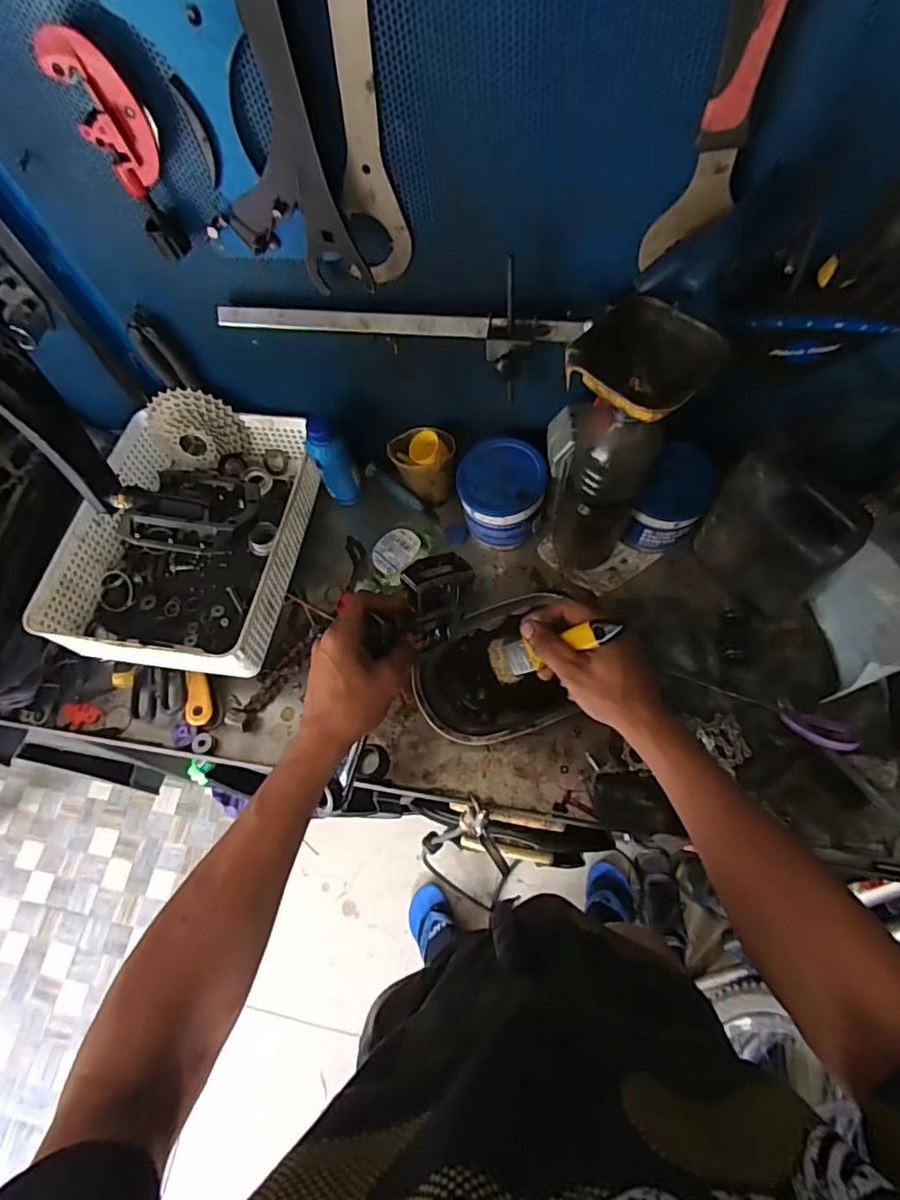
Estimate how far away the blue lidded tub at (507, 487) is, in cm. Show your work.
Edges: (501, 437), (501, 550)
True span parallel to the image plane ≈ 13.9 cm
Span in the image = 550 − 437 = 113 px
Focal length ≈ 560 px
Distance from the camera = focal length × true span ÷ span in the image = 560 × 13.9 ÷ 113 = 68.9 cm
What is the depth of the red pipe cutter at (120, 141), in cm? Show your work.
Edges: (40, 26), (190, 250)
True span parallel to the image plane ≈ 21.1 cm
Span in the image = √((190 − 40)² + (250 − 26)²) = 270 px
Distance from the camera = focal length × true span ÷ span in the image = 560 × 21.1 ÷ 270 = 43.8 cm
